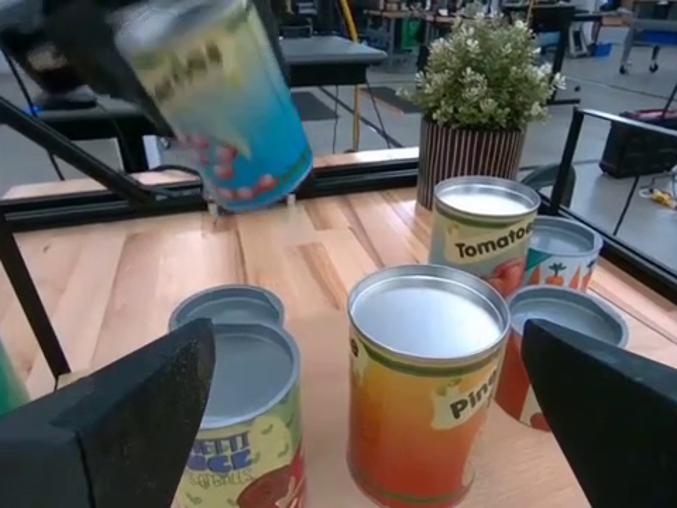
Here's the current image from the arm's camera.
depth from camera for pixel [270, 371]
19.1 cm
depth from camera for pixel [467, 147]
54.4 cm
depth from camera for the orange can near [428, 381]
17.2 cm
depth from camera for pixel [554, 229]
35.9 cm
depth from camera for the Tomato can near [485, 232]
27.8 cm
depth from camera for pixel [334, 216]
60.4 cm
